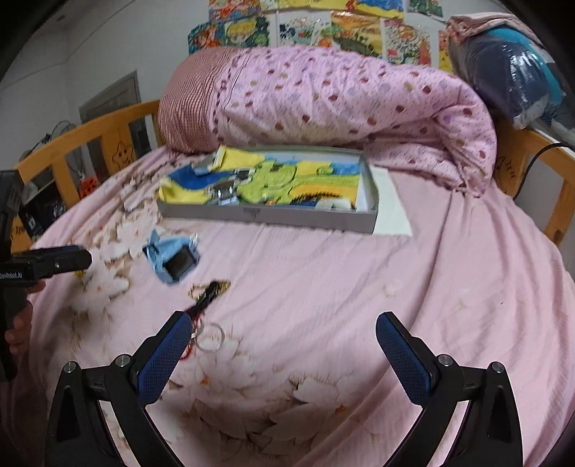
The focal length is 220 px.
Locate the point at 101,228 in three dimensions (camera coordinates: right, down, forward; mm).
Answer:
(-357, -43, 323)

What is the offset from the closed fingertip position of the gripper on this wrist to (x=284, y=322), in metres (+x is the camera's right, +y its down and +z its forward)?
(0.000, 0.028, 0.059)

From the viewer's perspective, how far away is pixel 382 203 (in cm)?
33.0

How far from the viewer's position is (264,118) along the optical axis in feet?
1.386

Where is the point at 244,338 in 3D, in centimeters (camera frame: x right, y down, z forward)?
(-3.4, 7.7, 17.9)

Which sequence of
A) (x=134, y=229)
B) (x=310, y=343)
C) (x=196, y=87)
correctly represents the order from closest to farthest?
(x=310, y=343), (x=134, y=229), (x=196, y=87)

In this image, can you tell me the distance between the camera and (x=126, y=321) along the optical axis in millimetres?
184

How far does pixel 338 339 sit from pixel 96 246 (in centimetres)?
40.0

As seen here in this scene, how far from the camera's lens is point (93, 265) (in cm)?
25.1

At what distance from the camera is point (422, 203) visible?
0.321 metres

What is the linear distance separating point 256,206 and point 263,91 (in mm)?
334

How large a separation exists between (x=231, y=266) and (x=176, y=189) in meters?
0.229

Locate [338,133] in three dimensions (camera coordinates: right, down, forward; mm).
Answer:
(113, -241, 401)

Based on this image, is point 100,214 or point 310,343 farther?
point 100,214

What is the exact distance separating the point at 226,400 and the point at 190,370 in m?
0.042

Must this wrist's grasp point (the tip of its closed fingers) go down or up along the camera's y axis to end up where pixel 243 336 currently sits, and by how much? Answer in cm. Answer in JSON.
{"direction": "down", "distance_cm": 3.9}

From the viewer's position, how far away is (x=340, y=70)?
35.3 centimetres

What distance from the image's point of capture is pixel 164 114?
49.5 centimetres

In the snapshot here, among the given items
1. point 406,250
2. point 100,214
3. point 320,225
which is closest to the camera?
point 406,250

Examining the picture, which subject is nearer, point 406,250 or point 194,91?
point 406,250

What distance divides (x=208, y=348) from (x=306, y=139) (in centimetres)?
43.4

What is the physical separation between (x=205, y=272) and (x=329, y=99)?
38.9cm

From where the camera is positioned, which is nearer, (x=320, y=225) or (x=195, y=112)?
(x=320, y=225)

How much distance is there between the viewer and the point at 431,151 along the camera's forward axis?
372 mm

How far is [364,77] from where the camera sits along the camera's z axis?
0.320m

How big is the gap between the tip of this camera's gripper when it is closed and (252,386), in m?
0.075

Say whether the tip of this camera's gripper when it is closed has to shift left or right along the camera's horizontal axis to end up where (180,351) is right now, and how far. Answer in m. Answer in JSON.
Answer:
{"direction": "left", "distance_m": 0.051}
